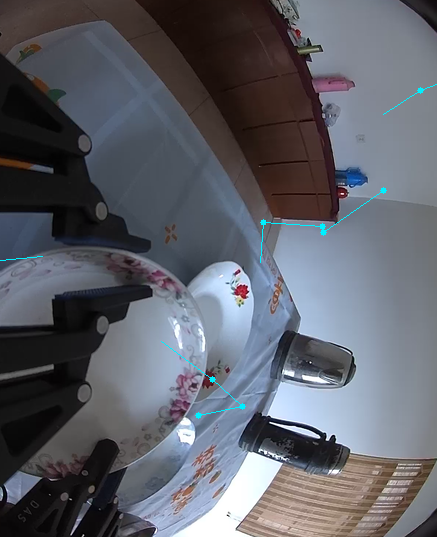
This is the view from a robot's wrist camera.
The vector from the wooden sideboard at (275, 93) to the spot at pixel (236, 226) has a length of 5 ft.
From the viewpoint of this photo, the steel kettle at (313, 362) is 2 ft away.
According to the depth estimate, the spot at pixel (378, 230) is 6 ft from the camera.
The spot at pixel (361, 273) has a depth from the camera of 6 ft.
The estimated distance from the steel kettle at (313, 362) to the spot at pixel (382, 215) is 7 ft.
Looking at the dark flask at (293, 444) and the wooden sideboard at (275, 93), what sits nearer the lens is the dark flask.
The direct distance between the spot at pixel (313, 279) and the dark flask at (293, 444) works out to 6 ft.
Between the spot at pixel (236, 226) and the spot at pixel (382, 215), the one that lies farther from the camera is the spot at pixel (382, 215).
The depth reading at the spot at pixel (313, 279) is 7 ft.
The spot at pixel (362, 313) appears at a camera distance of 5 ft.
